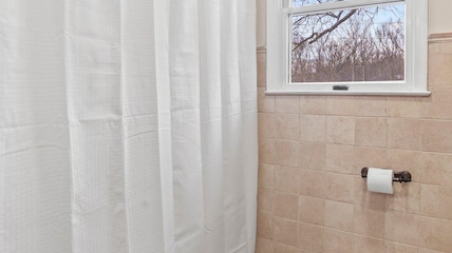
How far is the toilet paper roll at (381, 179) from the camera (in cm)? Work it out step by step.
Endpoints: (366, 178), (393, 178)
Real span ≈ 13.3 cm
Span in pixels = 393 - 366 = 27 px
Focal length ≈ 320 px
Distance = focal length * real span / span in pixels = 320 * 13.3 / 27 = 157.6 cm
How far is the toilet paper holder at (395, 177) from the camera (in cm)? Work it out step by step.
Endpoints: (360, 172), (411, 177)
Real span ≈ 25.5 cm
Span in pixels = sqrt((411 - 360)^2 + (177 - 172)^2) = 51 px
Distance = focal length * real span / span in pixels = 320 * 25.5 / 51 = 160.0 cm
